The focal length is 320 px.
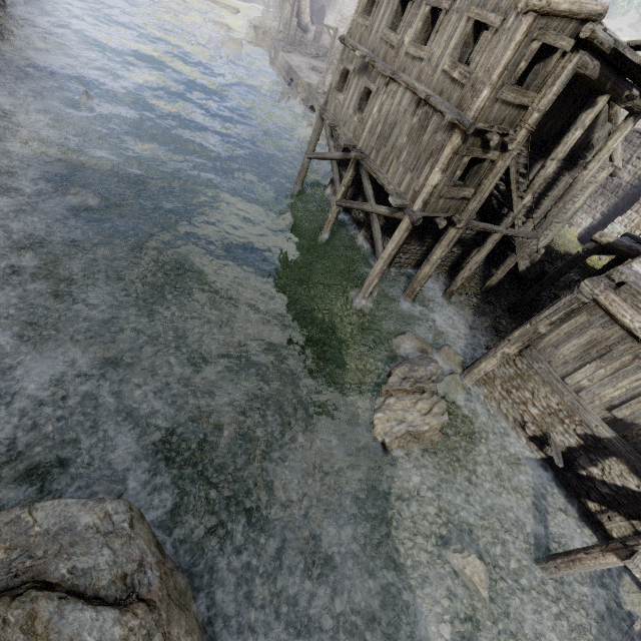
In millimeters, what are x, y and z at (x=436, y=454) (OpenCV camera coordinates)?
(3547, 4100, 9828)

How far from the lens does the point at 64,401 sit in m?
7.74

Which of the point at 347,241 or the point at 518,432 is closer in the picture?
the point at 518,432

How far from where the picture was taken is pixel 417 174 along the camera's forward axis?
35.1ft

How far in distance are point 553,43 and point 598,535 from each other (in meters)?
13.2

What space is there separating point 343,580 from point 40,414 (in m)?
7.81

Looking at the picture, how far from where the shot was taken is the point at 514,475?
9.93 meters

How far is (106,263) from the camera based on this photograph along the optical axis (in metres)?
11.1

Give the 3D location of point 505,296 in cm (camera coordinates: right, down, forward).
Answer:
(929, -118, 1611)

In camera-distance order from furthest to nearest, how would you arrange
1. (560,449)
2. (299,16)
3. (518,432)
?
(299,16), (518,432), (560,449)

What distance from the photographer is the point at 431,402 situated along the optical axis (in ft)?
29.4

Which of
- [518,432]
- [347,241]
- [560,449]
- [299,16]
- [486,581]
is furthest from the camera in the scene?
[299,16]

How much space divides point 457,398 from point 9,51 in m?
30.4

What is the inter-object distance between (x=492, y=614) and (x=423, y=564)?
5.80 feet

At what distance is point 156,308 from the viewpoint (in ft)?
34.6

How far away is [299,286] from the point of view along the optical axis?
13.6 m

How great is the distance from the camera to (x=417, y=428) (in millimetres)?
8375

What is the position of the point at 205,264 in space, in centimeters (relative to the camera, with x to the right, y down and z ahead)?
(-458, -222, 1280)

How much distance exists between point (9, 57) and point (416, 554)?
30813 millimetres

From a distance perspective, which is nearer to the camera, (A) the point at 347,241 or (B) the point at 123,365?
(B) the point at 123,365

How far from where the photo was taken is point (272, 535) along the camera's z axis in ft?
23.7

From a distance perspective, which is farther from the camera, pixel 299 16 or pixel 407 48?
pixel 299 16

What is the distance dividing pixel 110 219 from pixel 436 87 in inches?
498
